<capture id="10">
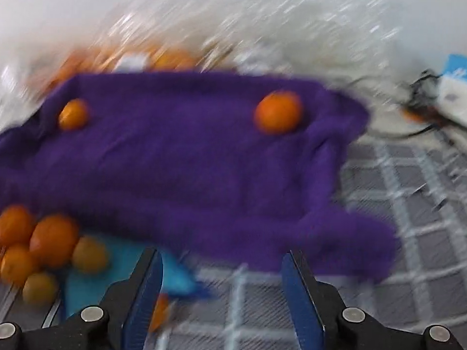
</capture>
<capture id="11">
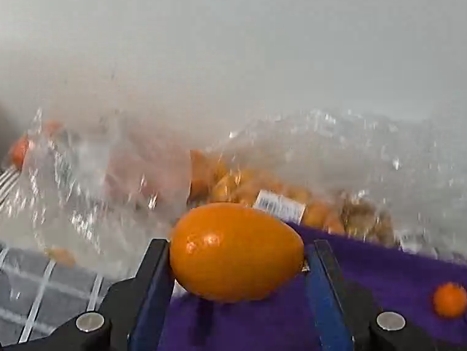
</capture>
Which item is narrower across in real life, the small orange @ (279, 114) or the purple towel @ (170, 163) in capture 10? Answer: small orange
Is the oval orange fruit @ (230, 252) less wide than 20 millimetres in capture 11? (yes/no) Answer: No.
